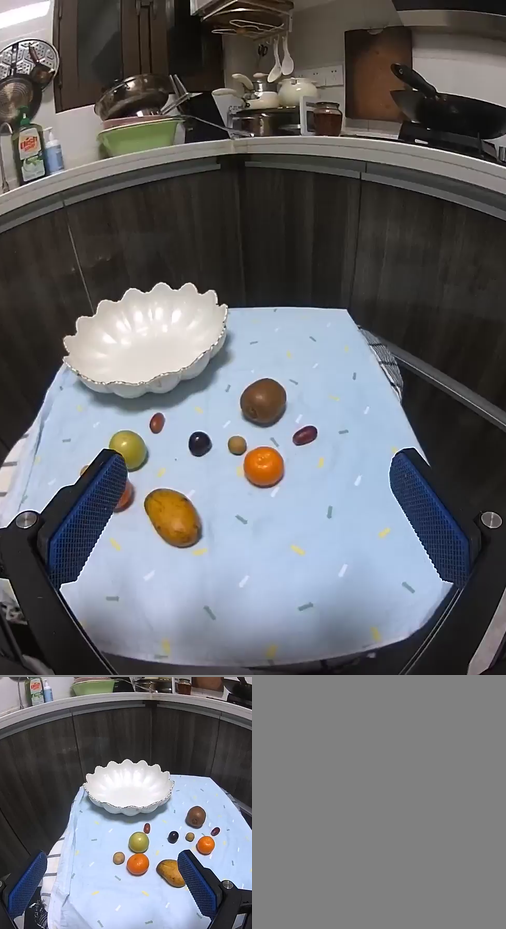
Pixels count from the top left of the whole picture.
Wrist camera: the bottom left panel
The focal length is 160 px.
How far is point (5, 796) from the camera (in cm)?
53.4
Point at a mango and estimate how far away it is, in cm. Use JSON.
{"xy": [169, 872], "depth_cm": 28.3}
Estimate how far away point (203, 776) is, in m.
0.65
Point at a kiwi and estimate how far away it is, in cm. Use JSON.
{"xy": [196, 816], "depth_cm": 38.3}
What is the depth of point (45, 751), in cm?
55.0
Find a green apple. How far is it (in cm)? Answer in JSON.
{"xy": [138, 842], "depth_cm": 34.5}
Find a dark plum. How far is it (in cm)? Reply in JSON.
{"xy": [172, 837], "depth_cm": 36.7}
